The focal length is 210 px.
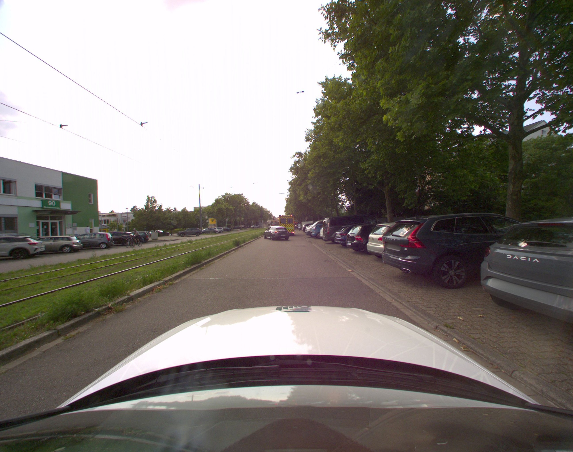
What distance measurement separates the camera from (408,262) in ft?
16.4

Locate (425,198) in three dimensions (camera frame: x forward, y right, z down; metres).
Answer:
(27.31, 17.23, -3.30)

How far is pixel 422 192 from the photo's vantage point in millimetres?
25863

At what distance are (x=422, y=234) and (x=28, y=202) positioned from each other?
38.0 meters

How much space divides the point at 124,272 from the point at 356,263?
829cm

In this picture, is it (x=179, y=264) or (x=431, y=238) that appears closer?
(x=431, y=238)

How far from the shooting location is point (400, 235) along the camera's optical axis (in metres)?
5.18

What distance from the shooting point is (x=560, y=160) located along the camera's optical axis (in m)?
22.9

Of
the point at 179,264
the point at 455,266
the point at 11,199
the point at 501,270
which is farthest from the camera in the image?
the point at 11,199

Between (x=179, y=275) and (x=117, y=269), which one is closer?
(x=179, y=275)

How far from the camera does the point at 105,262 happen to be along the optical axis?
9798 millimetres

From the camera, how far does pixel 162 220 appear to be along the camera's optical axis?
41440mm

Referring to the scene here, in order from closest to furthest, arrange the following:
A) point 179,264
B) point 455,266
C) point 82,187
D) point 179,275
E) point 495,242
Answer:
point 495,242
point 455,266
point 179,275
point 179,264
point 82,187

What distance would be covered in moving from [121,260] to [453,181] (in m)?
25.9

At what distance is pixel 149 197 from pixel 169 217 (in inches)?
211

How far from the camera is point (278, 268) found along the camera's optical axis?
300 inches

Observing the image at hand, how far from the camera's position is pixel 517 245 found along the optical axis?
3.01 m

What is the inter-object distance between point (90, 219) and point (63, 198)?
16.1 ft

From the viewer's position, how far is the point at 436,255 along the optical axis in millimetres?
4765

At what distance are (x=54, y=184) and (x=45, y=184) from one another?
1.05 m

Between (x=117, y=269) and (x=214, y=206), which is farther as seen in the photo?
(x=214, y=206)

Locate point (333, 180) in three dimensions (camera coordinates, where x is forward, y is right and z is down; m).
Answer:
(17.33, 3.47, -3.56)

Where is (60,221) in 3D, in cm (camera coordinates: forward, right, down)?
(2784, -2989, -45)
